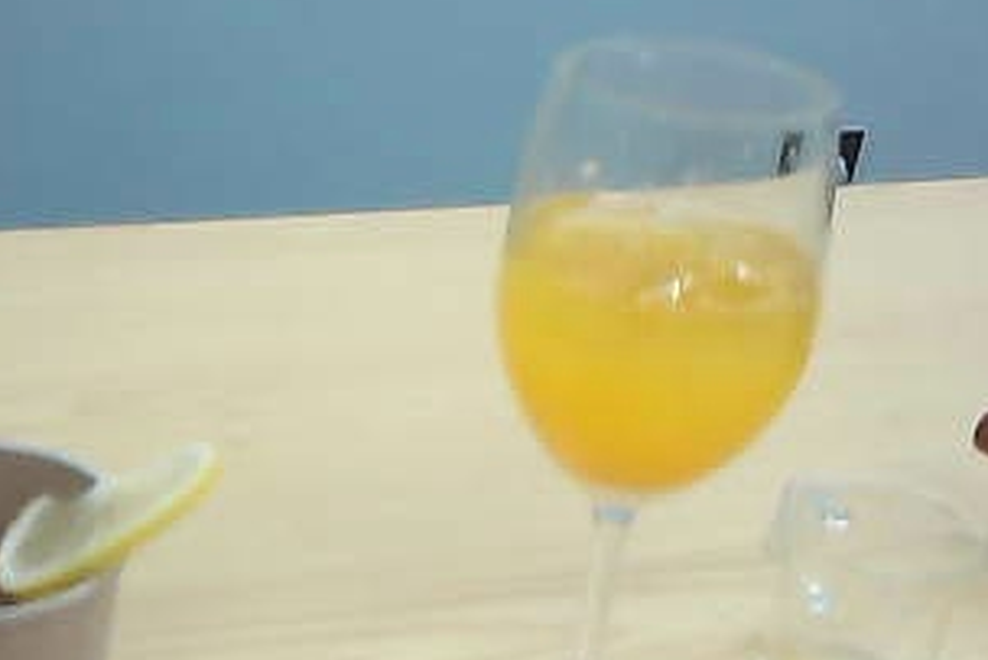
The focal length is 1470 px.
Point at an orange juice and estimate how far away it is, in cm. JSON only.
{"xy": [651, 313], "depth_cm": 32.5}
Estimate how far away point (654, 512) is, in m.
0.55
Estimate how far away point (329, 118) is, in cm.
205.8
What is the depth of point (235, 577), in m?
0.49
